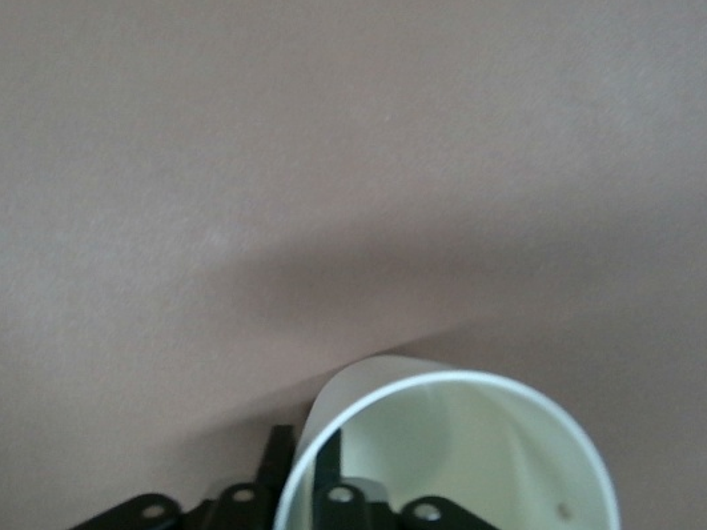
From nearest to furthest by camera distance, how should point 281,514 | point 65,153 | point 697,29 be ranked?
point 281,514
point 65,153
point 697,29

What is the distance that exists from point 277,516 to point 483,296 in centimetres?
11.3

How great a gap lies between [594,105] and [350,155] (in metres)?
0.095

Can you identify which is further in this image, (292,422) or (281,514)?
(292,422)

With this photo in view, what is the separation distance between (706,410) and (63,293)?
0.248m

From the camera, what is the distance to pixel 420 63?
19.3cm

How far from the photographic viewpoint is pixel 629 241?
0.660 ft

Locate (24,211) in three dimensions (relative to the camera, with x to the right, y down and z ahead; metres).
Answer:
(-0.117, -0.019, 0.179)

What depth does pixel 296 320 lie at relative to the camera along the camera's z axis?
18.8cm

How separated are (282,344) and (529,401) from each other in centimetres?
8.6

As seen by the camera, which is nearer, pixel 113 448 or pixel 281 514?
pixel 281 514

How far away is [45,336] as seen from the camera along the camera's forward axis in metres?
0.179

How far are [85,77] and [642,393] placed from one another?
23.9 cm

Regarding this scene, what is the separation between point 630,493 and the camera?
0.658 ft

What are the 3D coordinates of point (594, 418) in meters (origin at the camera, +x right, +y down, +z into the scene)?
(0.093, 0.059, 0.199)

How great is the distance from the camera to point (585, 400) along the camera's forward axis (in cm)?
19.9

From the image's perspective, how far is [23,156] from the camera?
0.586ft

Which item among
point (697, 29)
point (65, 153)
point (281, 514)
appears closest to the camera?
point (281, 514)

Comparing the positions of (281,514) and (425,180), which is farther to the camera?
(425,180)

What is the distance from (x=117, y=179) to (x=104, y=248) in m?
0.025

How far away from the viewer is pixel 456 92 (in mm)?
195

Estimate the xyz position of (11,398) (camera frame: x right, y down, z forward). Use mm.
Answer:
(-122, 48, 178)

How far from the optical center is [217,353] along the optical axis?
0.185m
